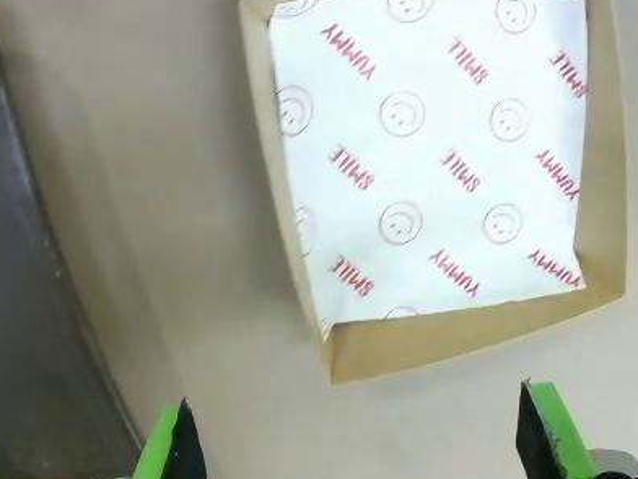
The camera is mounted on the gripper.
### What's the depth of the surface at (x=573, y=377) in this frame?
Roughly 272 millimeters.

### What's the depth of the surface at (x=59, y=75) in this frame?
Roughly 200 millimeters.

### What's the depth of the surface at (x=633, y=341) in this frame?
Roughly 271 millimeters.

### What's the depth of the surface at (x=469, y=227) in this frame?
Roughly 236 millimeters.

### What's the depth of the surface at (x=422, y=108) in this frame?
Roughly 217 millimeters.

### What's the depth of the surface at (x=518, y=155) in this frame?
Roughly 228 millimeters.

### Find the real distance, not the image one, between the surface at (x=633, y=341) and the surface at (x=573, y=377).
Roughly 38 millimeters.

